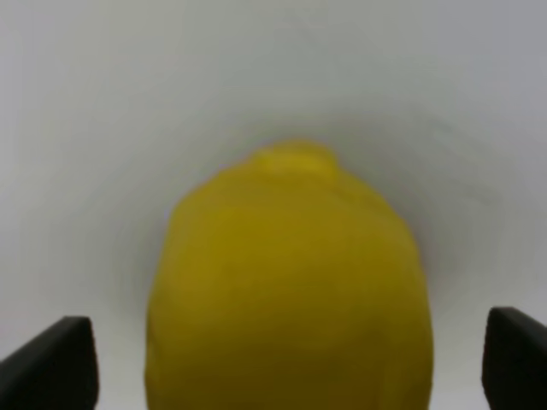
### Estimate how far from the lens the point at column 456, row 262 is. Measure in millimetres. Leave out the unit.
158

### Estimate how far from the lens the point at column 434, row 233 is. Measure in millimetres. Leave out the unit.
154

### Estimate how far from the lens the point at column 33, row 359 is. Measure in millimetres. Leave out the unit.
95

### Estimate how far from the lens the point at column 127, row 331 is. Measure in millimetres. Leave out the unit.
154

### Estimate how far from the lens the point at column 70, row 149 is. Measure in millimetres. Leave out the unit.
140

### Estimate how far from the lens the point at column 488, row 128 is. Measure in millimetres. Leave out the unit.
149

